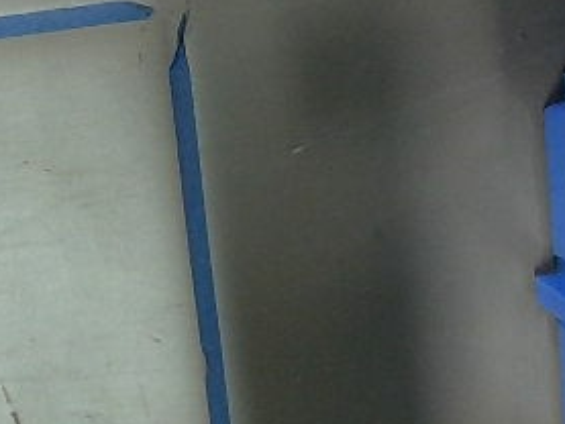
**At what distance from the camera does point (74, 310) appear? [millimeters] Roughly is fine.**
460 millimeters

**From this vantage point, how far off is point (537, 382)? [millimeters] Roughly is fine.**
485 millimeters

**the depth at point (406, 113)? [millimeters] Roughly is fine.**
455 millimeters

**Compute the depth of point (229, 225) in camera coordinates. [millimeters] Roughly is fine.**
458 millimeters

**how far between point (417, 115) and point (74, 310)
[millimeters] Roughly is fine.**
192 millimeters

